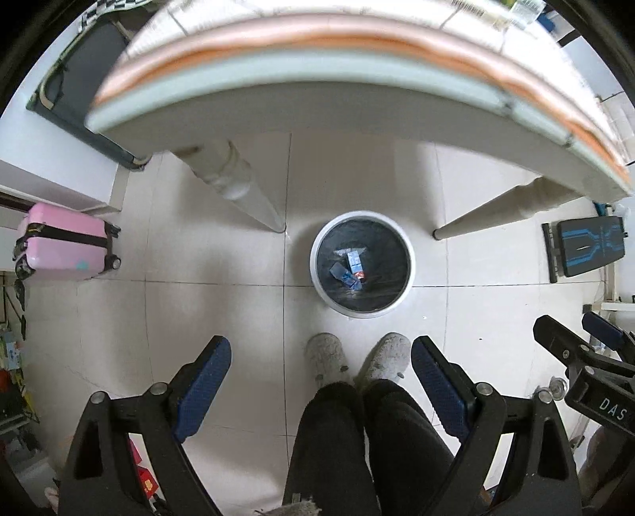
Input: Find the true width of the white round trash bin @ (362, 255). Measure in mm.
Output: It measures about 246mm.
